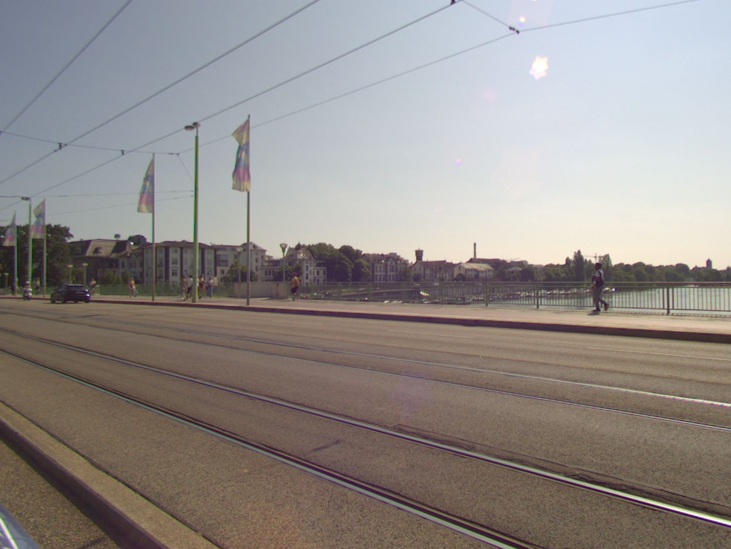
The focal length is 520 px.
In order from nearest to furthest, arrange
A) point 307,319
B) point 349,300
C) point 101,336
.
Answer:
point 101,336
point 307,319
point 349,300

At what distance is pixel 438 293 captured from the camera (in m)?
24.4

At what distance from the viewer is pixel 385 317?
1971 cm

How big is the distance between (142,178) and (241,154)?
479 inches

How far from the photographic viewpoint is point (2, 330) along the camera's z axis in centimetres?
1601

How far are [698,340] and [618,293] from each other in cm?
646

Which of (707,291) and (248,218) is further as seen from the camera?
(248,218)

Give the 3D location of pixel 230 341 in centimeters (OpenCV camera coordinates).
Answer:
(-302, 146, 1198)

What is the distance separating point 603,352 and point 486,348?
2.36 m

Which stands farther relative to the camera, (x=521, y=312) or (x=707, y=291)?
(x=521, y=312)

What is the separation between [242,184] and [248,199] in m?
0.81

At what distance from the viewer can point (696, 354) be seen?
9660 millimetres

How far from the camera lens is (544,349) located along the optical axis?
10537mm

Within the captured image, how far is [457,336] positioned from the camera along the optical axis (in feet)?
44.7

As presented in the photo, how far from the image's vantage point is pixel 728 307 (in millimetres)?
15744

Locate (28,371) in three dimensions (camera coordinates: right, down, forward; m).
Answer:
(-5.12, 1.42, 8.37)

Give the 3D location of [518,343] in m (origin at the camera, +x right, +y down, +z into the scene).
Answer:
(3.57, 1.57, 11.85)

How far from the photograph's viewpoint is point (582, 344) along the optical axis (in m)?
11.5

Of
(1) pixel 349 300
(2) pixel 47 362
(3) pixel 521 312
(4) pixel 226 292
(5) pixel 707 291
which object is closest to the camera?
(2) pixel 47 362

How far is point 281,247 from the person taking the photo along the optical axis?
3338 centimetres

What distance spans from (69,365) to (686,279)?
17.4 metres

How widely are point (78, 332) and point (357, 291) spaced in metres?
15.8
